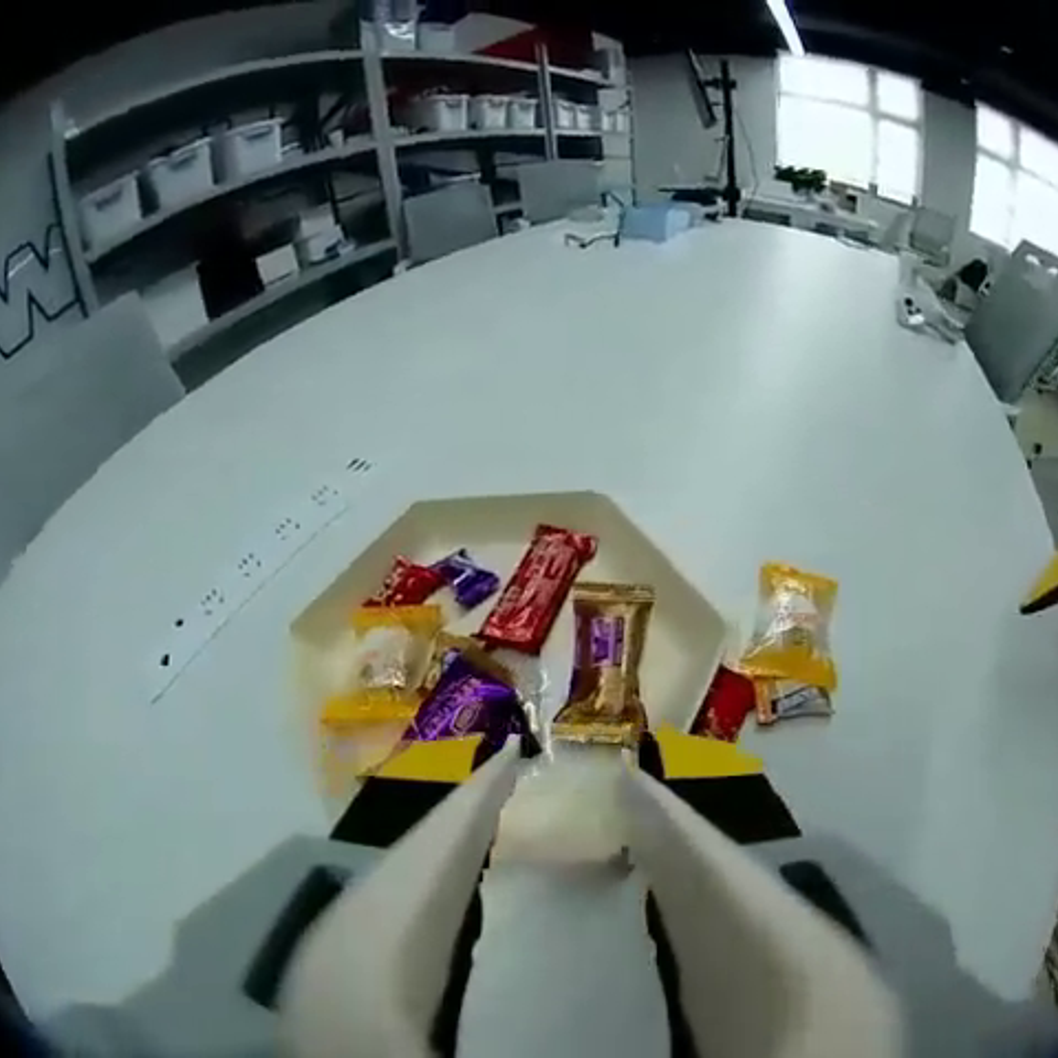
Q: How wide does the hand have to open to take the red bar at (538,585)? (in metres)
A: Approximately 0.031 metres.
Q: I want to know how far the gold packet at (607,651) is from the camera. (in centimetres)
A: I'd estimate 20.1 centimetres.
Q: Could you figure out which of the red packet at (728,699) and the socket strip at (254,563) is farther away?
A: The socket strip is farther.
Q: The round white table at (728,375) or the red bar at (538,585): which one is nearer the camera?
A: The red bar is in front.
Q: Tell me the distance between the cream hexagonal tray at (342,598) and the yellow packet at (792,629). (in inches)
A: The distance is about 9.2 inches.
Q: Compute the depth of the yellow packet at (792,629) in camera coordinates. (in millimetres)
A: I'd say 205 millimetres.
